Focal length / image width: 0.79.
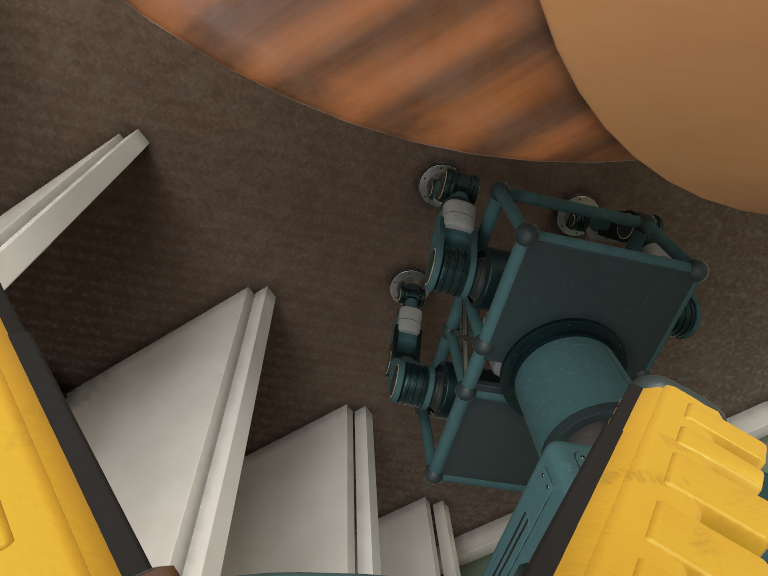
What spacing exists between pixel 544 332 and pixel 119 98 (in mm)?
918

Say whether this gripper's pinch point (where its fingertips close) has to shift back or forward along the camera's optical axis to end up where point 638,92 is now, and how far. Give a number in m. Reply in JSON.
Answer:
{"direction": "forward", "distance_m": 0.283}

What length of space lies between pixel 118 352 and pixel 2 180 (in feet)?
1.51

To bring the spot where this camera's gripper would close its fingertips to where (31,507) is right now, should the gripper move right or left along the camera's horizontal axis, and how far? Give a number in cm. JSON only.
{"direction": "left", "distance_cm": 2.4}

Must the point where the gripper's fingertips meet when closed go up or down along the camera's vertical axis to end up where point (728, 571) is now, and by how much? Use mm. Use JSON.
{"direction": "down", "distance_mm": 17}

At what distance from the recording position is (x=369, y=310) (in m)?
1.46

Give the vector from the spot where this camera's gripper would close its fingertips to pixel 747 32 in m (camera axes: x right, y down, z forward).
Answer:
(0.192, -0.146, 0.187)

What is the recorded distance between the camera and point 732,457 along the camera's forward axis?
98 millimetres

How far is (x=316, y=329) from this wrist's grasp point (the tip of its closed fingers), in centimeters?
137.2

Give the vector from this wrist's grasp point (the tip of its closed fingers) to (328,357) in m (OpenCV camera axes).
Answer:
(-0.128, 0.155, 1.404)

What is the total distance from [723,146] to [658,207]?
106.4cm

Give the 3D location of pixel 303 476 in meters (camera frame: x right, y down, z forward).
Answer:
(-0.193, 0.453, 1.462)

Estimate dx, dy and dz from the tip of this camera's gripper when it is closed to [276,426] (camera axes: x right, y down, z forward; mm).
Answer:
(-275, 350, 1504)

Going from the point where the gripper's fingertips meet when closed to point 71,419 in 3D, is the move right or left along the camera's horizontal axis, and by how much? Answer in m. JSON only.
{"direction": "left", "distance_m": 0.028}

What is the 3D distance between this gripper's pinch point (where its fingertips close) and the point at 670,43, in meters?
0.33

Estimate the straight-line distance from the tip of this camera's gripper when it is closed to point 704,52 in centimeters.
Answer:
32.2

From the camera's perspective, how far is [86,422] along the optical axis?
1.30m

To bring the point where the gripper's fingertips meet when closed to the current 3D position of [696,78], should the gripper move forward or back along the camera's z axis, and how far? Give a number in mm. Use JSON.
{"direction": "forward", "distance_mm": 234}

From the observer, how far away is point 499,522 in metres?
1.83

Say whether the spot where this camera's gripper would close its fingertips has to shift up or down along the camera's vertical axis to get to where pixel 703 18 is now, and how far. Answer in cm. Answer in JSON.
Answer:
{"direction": "up", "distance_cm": 16.0}
